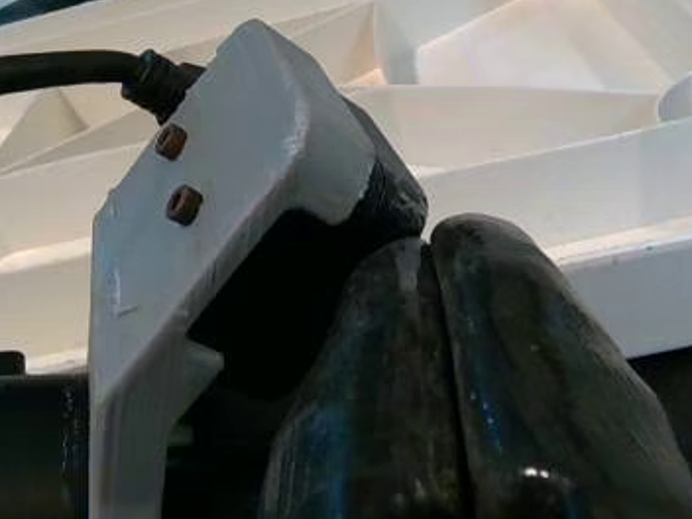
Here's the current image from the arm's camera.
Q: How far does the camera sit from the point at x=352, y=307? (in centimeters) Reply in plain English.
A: The camera sees the point at x=352, y=307 at a depth of 7.7 cm.
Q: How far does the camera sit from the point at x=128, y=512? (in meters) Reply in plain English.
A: Relative to the camera, the point at x=128, y=512 sits at a depth of 0.098 m.
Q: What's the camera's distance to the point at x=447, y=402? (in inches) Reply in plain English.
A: From the lens, the point at x=447, y=402 is about 2.6 in away.
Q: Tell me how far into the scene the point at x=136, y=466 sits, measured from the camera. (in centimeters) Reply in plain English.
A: Seen from the camera, the point at x=136, y=466 lies at a depth of 9.5 cm.
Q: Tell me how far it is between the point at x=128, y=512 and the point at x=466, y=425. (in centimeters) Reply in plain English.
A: In the real scene, the point at x=128, y=512 and the point at x=466, y=425 are separated by 5.4 cm, point to point.
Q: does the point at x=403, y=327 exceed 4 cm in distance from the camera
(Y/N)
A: Y.
